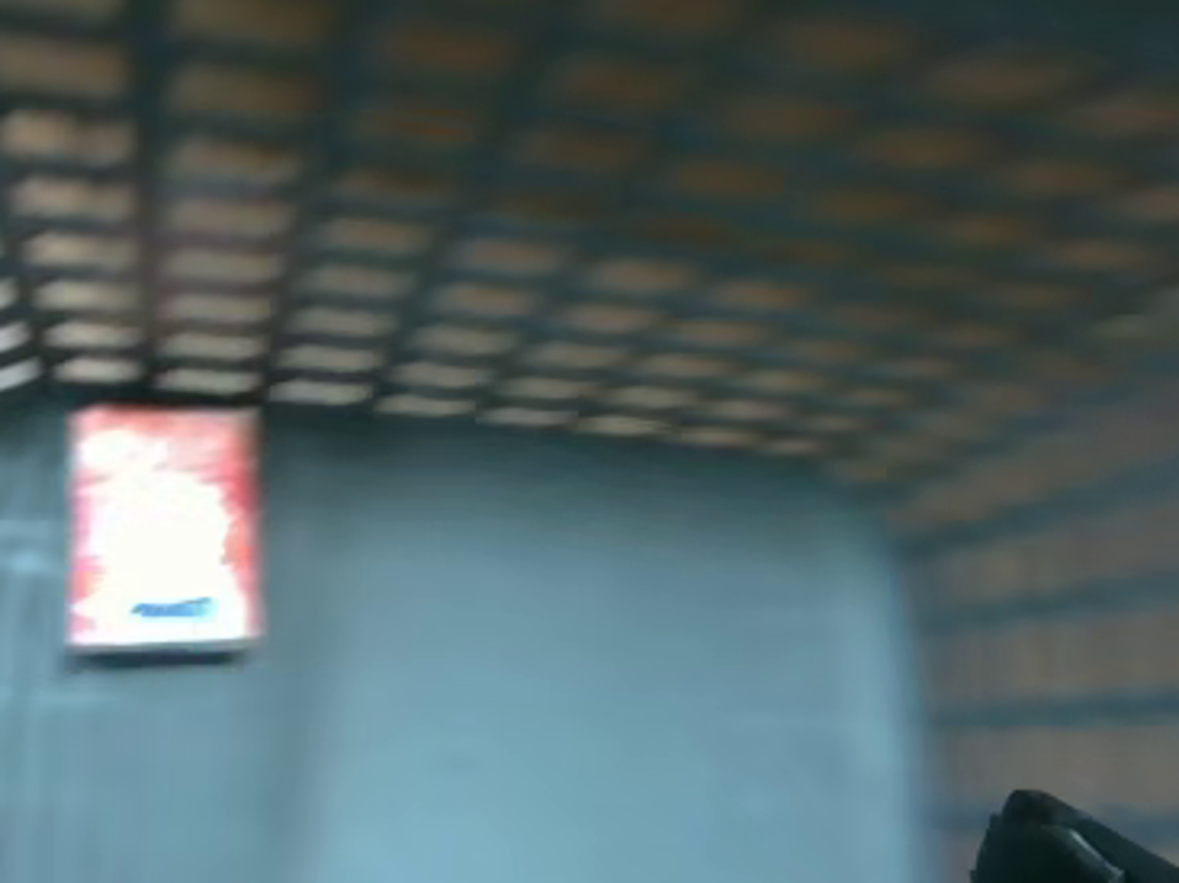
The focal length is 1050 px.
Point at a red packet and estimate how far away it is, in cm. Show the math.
Pixel: (162, 524)
Endpoints: (165, 409), (165, 653)
Span in pixels = 653 − 409 = 244 px
True span ≈ 7.4 cm
Distance = focal length × true span / span in pixels = 1050 × 7.4 / 244 = 31.8 cm
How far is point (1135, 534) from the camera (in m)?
0.306
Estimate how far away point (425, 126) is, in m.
0.214
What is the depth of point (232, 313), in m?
0.287
